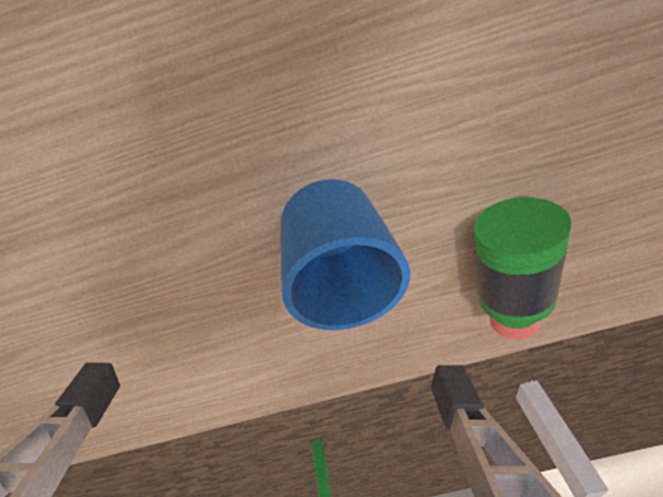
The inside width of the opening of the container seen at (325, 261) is 5.0 cm.
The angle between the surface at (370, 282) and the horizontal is 86 degrees.
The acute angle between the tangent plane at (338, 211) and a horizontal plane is 86 degrees.
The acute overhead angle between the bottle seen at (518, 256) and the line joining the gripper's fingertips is 69 degrees.
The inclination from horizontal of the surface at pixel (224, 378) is 0 degrees.
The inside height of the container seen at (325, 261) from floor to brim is 4.9 cm.
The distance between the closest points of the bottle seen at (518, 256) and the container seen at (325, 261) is 5.1 cm.
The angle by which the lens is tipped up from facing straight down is 40 degrees.
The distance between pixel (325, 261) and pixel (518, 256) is 9.7 cm.
